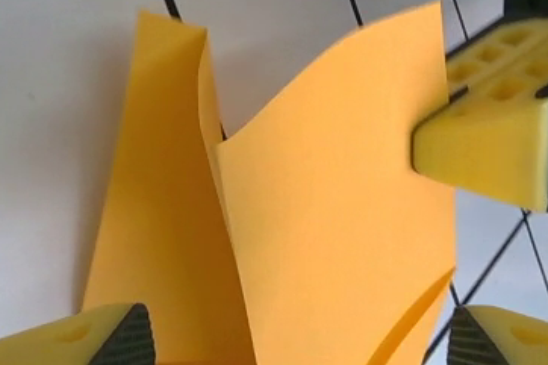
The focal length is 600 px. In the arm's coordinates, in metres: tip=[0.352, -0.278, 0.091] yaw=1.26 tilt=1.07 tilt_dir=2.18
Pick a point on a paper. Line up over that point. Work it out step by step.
Paper: pixel (292, 285)
Spot straight below the gripper: (51, 322)
Offset right in the picture ≈ 0.028 m
Offset up in the picture ≈ 0.009 m
Picture right, in the arm's axes = (cos(yaw), sin(yaw)) = (cos(1.26), sin(1.26)) = (0.306, 0.952)
Picture up, in the arm's axes = (-sin(yaw), cos(yaw)) = (-0.952, 0.306)
Move = offset right × picture right + offset up × picture up = 0.028 × (0.306, 0.952) + 0.009 × (-0.952, 0.306) = (0.000, 0.029) m
Target = tip + move = (0.352, -0.278) + (0.000, 0.029) = (0.352, -0.249) m
Length of the move = √(0.000² + 0.029²) = 0.029 m
Already lined up (within 0.02 m)? 0.029 ≥ 0.02, so no
